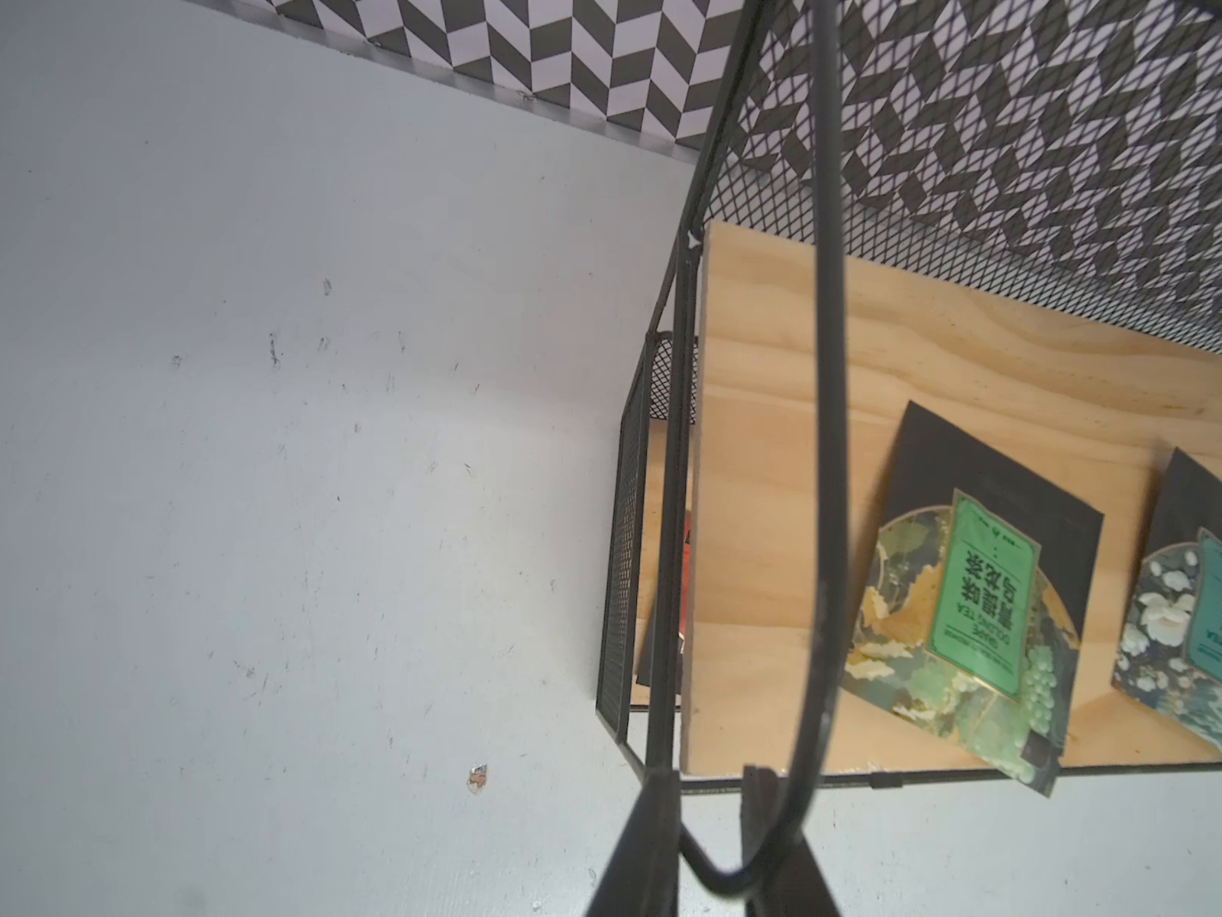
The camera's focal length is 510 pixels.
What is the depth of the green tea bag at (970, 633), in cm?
16.4
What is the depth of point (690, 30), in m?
0.300
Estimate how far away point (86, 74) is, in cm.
27.8
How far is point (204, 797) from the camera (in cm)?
23.4
